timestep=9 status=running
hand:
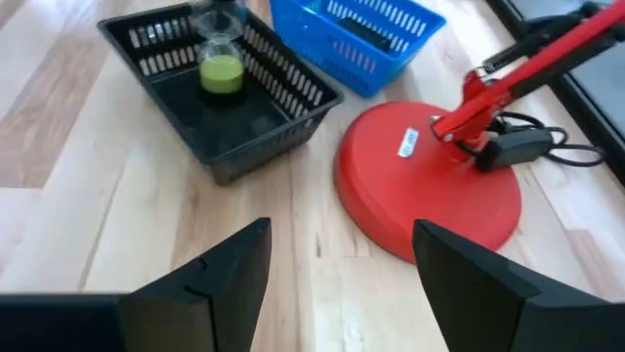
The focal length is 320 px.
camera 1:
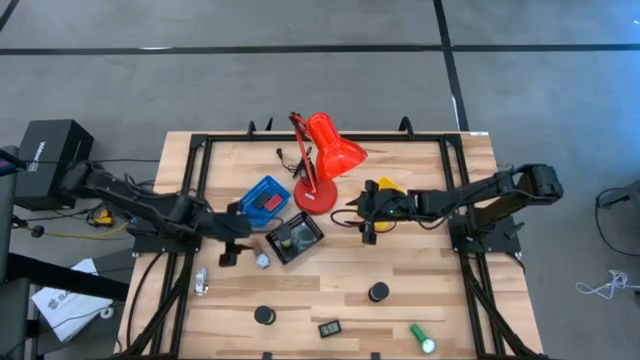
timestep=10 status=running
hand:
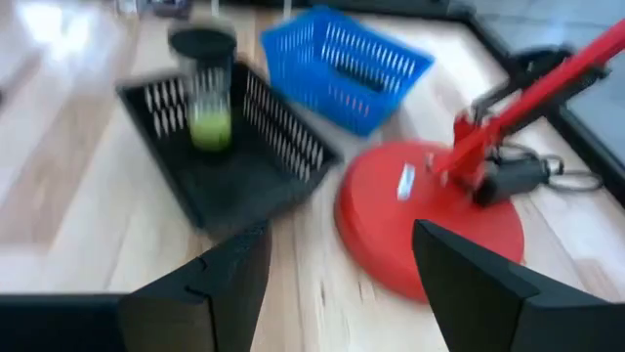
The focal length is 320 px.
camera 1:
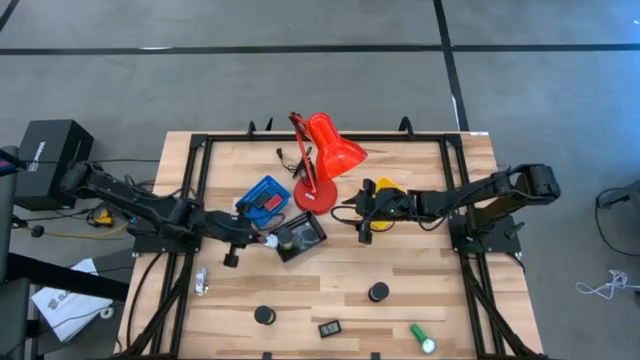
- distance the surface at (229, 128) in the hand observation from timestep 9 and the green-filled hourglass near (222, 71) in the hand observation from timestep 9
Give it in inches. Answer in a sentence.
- My estimate is 1.8 inches.
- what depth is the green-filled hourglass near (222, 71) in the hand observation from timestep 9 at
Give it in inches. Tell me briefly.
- About 10.0 inches from the camera.
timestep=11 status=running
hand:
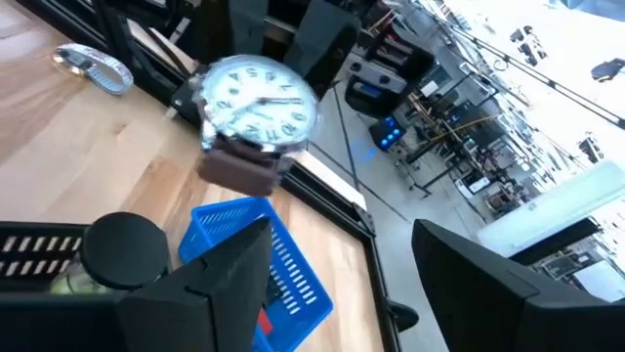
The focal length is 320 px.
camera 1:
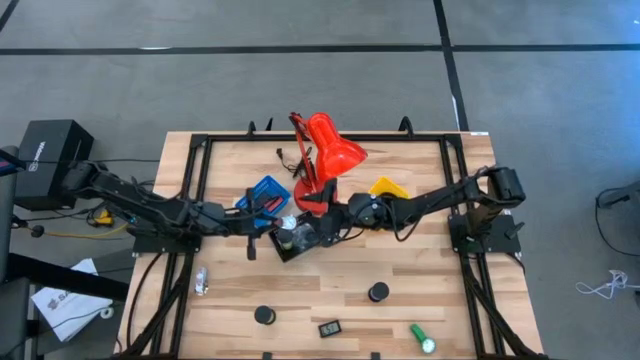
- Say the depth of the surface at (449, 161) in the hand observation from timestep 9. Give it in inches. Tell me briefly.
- 9.7 inches, roughly.
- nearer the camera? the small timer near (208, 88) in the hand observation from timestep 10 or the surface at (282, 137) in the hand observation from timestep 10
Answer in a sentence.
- It's the small timer near (208, 88) in the hand observation from timestep 10.
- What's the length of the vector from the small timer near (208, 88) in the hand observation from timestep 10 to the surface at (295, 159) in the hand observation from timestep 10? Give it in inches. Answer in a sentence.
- That's roughly 3.4 inches.
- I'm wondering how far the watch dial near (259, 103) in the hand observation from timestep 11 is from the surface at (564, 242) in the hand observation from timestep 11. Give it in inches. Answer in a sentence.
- My estimate is 211.2 inches.
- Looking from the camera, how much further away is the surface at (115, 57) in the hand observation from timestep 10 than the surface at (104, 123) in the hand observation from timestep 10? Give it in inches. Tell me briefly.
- Roughly 2.7 inches.
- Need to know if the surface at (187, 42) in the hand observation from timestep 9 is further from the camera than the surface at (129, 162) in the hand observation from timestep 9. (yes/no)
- yes
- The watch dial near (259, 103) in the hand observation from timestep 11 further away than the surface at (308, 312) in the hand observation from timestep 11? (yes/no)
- no
